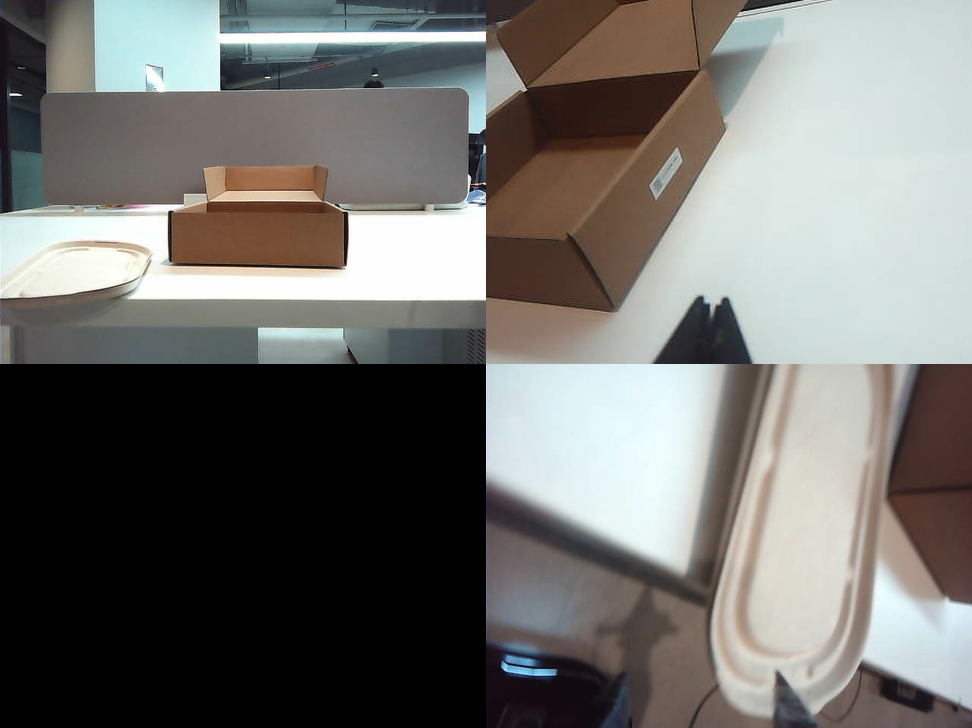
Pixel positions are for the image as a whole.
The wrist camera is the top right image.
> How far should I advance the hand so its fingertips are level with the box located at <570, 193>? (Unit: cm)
24.8 cm.
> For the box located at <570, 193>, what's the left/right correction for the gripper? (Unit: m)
Left 0.150 m.
